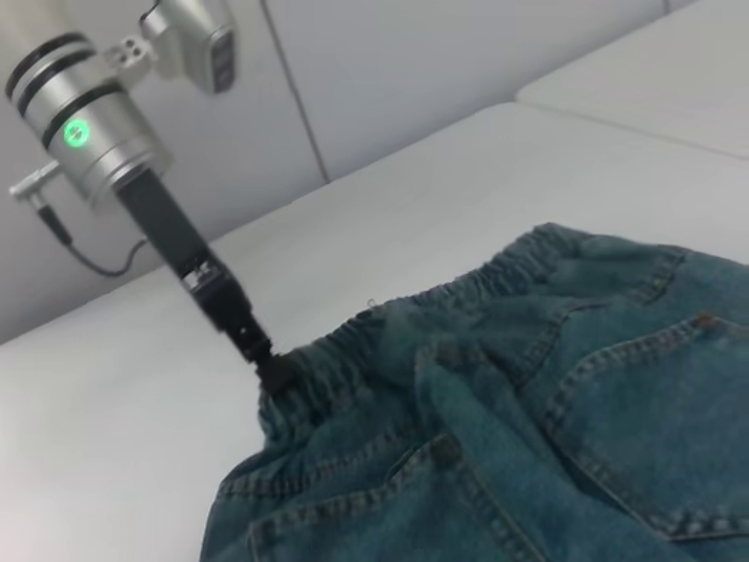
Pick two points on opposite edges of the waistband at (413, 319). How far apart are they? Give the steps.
Real size: about 23.0 cm
Edge pixels: (260, 419), (559, 225)
Size in the image = sqrt((559 - 260)^2 + (419 - 225)^2) = 356 px
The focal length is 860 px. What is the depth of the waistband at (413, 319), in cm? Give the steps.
Depth = focal length * real size / size in the image = 860 * 23.0 / 356 = 55.6 cm
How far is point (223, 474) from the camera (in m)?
0.52
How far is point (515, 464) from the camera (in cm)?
39.4
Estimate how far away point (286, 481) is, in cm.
46.6
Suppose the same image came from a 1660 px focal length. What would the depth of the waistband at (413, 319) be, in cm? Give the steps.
Depth = focal length * real size / size in the image = 1660 * 23.0 / 356 = 107.2 cm
